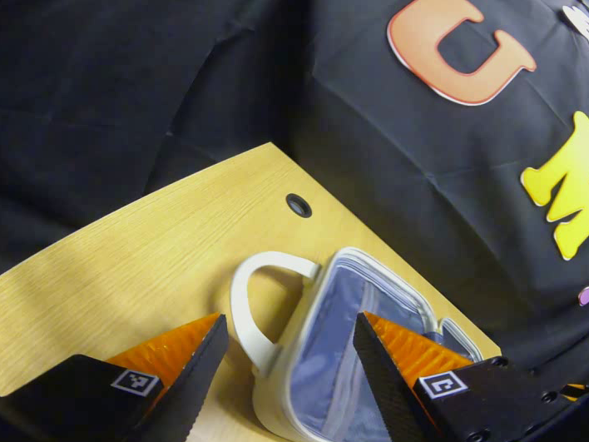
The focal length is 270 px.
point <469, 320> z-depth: 22.5 inches
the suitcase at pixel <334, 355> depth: 7.4 inches
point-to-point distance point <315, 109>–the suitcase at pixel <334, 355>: 17.0 inches
